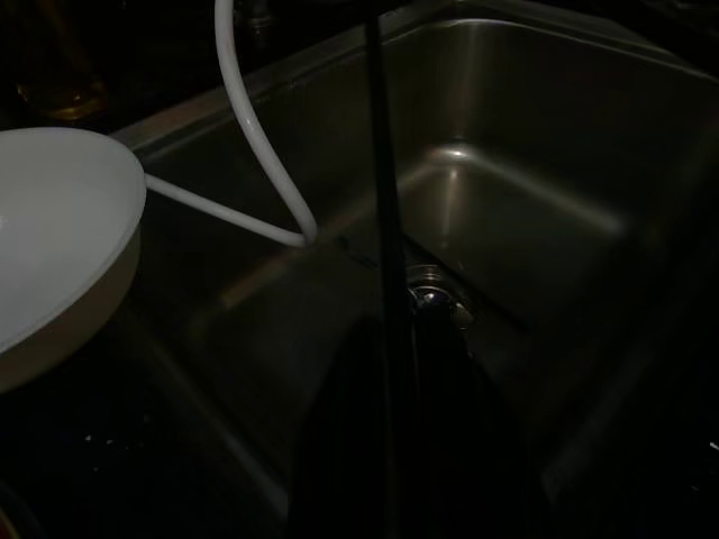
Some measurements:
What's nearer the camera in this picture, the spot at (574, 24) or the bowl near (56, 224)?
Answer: The bowl near (56, 224)
